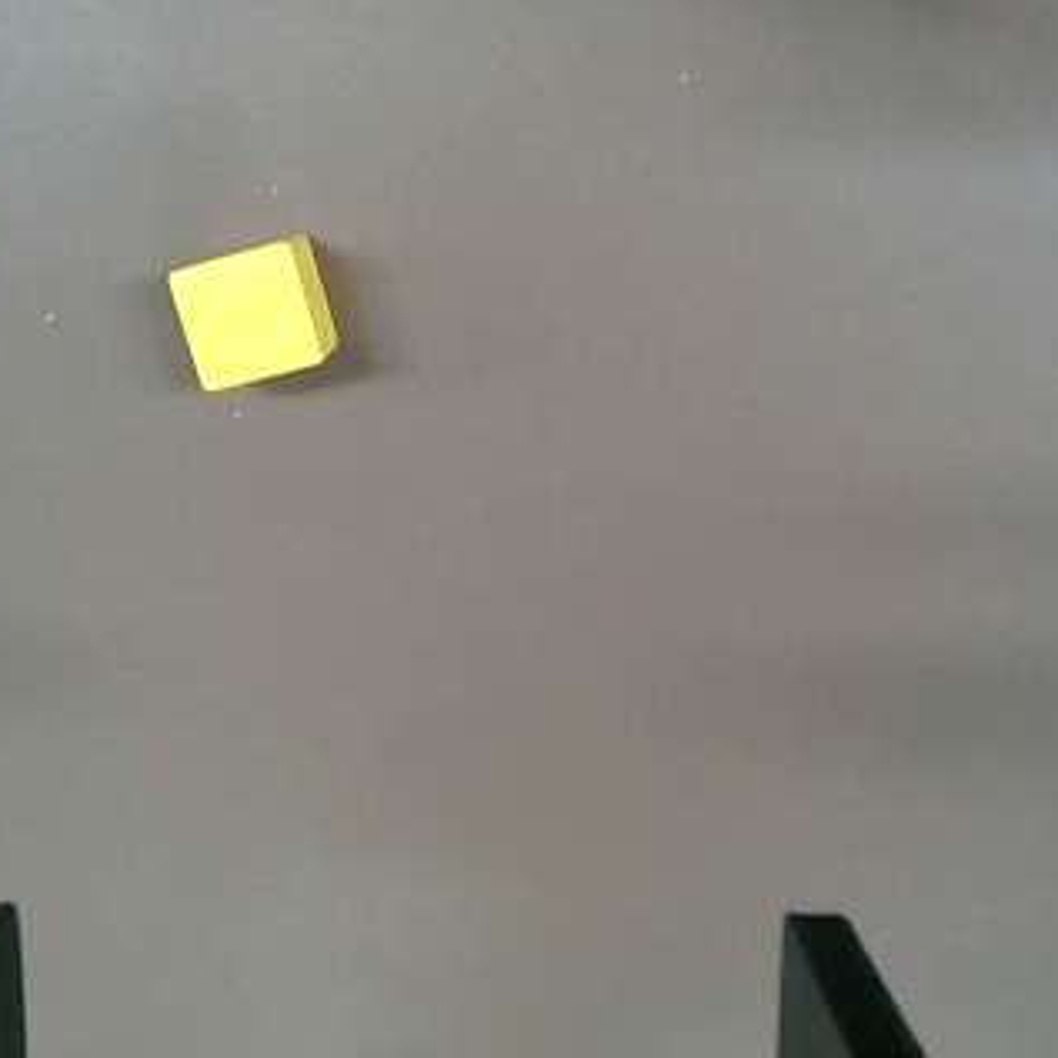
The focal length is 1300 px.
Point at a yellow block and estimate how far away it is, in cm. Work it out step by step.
Position in the image: (251, 315)
Endpoints: (236, 251), (273, 379)
Size in the image = sqrt((273 - 236)^2 + (379 - 251)^2) = 133 px
True size: about 5.1 cm
Distance = focal length * true size / size in the image = 1300 * 5.1 / 133 = 49.8 cm
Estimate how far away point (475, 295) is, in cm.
54.4
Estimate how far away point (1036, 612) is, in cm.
57.0
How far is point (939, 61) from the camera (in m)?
0.517
